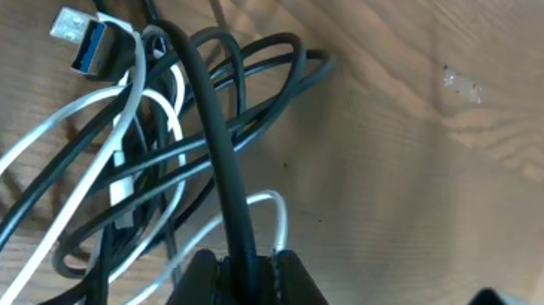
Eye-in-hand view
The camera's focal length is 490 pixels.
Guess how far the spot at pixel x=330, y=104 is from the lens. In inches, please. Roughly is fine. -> 12 in.
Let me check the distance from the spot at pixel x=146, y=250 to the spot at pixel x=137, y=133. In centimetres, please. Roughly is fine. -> 7 cm.
